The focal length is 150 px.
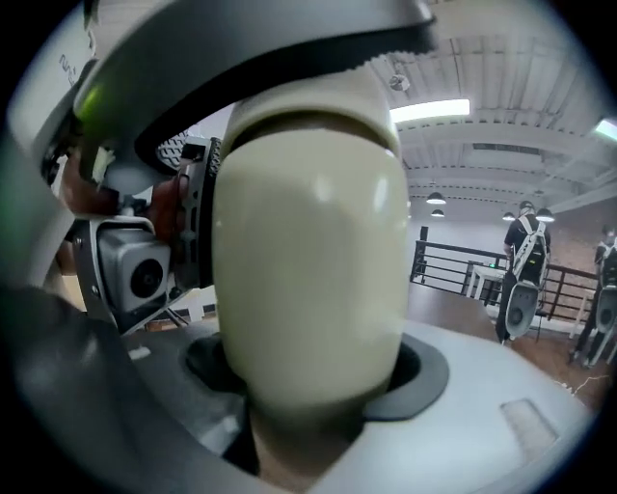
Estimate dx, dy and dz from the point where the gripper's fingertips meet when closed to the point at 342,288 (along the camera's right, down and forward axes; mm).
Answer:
(15, -41, -65)

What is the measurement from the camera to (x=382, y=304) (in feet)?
0.149

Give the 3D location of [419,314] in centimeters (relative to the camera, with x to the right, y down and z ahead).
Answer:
(45.1, 29.5, 51.7)

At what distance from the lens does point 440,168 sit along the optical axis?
275.4 centimetres

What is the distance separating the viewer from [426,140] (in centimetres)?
166.7

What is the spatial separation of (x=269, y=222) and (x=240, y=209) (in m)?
0.012

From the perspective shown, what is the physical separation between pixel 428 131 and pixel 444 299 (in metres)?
2.559

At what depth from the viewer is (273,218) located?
0.040 m

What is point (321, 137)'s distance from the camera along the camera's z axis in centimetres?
4.1

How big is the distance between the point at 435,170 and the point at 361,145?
454.6cm

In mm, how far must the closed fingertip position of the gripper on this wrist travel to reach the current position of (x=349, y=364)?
66

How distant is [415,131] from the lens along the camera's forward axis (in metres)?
1.752

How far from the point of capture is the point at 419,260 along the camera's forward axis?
245.7 cm

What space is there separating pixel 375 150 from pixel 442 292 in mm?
1061

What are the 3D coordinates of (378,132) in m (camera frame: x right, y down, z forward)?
(0.026, -0.047, 0.049)

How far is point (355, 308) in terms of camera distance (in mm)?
42

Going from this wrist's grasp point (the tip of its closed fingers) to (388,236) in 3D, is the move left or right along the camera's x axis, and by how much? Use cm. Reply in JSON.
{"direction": "right", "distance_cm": 3.1}

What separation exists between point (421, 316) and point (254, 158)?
727mm

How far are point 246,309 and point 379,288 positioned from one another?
4.5 cm

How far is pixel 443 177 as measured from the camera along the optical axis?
2.732 metres

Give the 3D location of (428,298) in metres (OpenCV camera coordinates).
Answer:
(0.620, 0.289, 0.655)
